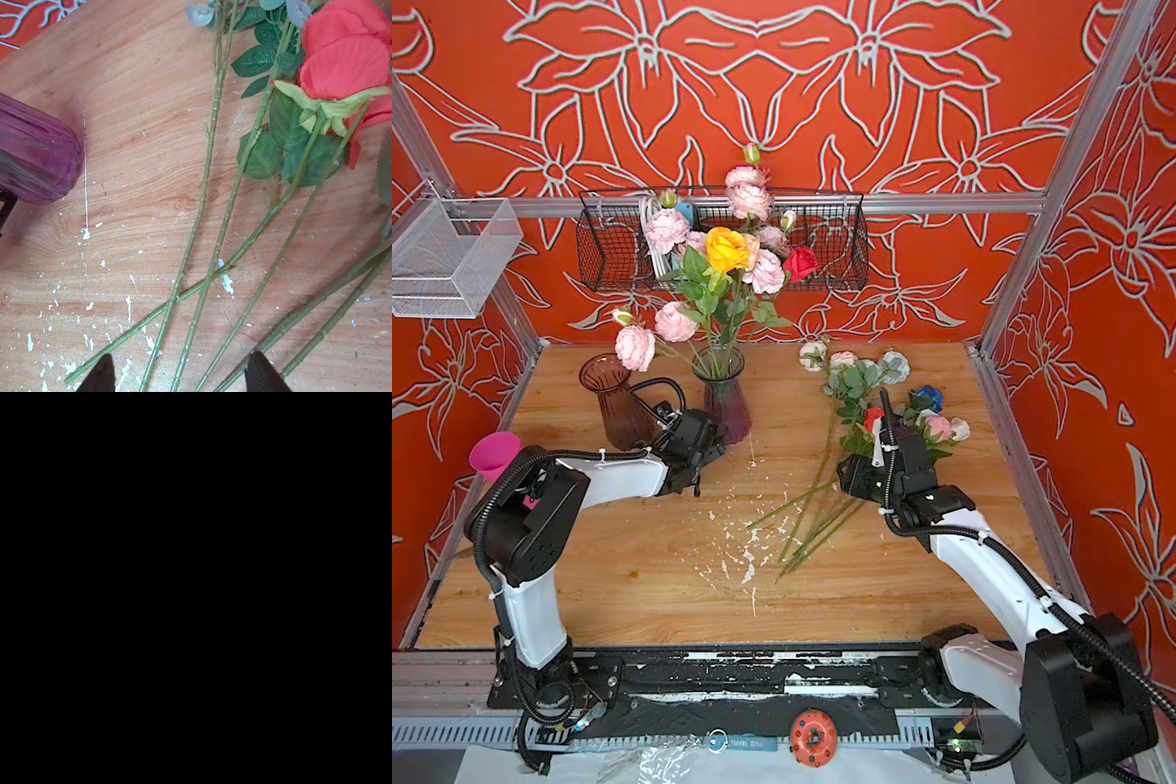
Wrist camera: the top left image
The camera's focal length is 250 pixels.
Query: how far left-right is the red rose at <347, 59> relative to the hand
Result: With respect to the gripper tips, the lateral displacement of the red rose at <347, 59> is 108 mm to the right.
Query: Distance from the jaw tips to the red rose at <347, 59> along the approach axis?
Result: The forward distance from the fingertips along the gripper's axis to the red rose at <347, 59> is 125 mm.
